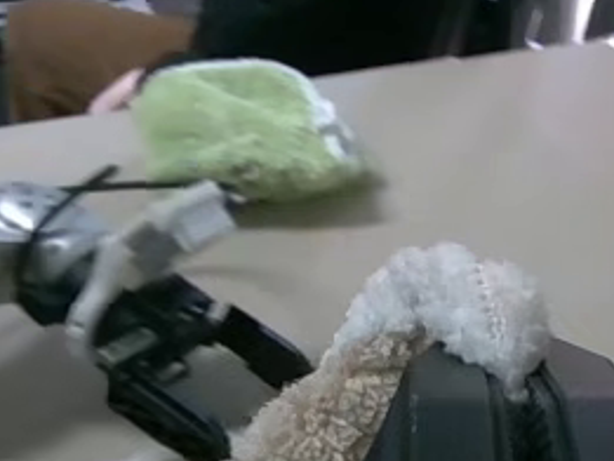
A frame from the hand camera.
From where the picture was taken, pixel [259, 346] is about 45.7 cm away.
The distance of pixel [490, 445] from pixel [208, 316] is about 38.4 cm.
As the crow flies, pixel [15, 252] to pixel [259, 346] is 12.4 cm.
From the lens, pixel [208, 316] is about 45.0 cm away.
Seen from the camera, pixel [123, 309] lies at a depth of 43.6 cm.
